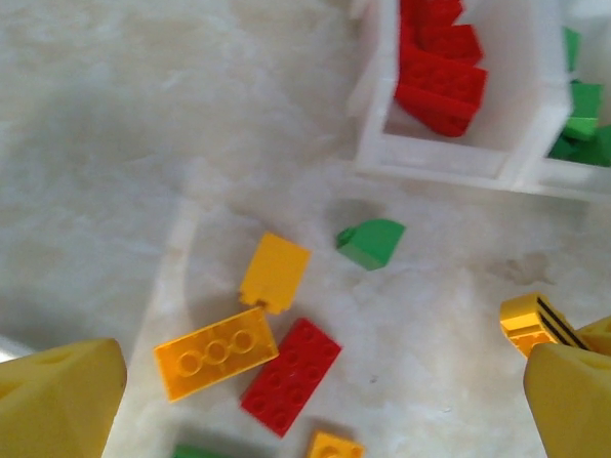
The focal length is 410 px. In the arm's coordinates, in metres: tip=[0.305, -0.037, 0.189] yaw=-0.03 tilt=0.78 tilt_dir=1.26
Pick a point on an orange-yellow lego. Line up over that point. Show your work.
Orange-yellow lego: at (219, 350)
Going straight down, the gripper lands at: (254, 344)
Offset right in the picture: about -0.020 m
Offset up in the picture: about -0.004 m
Picture right, in the arm's axes = (cos(yaw), sin(yaw)) = (cos(-0.03), sin(-0.03)) = (1.000, -0.030)
Picture up, in the arm's axes = (-sin(yaw), cos(yaw)) = (0.030, 1.000)
Move = offset right * picture right + offset up * picture up = -0.020 * (1.000, -0.030) + (-0.004) * (0.030, 1.000) = (-0.020, -0.003) m
New position = tip + move = (0.305, -0.037) + (-0.020, -0.003) = (0.285, -0.040) m
Distance to move = sqrt((-0.020)^2 + (-0.003)^2) = 0.02022 m
Lined up before moving (within 0.02 m)? 0.02022 >= 0.02, so no
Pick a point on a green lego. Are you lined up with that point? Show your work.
Green lego: at (367, 243)
Going straight down, the gripper lands at: (254, 344)
Offset right in the picture: about 0.067 m
Offset up in the picture: about 0.062 m
Picture right, in the arm's axes = (cos(yaw), sin(yaw)) = (cos(-0.03), sin(-0.03)) = (1.000, -0.030)
Picture up, in the arm's axes = (-sin(yaw), cos(yaw)) = (0.030, 1.000)
Move = offset right * picture right + offset up * picture up = 0.067 * (1.000, -0.030) + 0.062 * (0.030, 1.000) = (0.069, 0.060) m
New position = tip + move = (0.305, -0.037) + (0.069, 0.060) = (0.374, 0.023) m
Distance to move = sqrt(0.069^2 + 0.060^2) = 0.091 m
Lined up (within 0.02 m)? 0.091 >= 0.02, so no
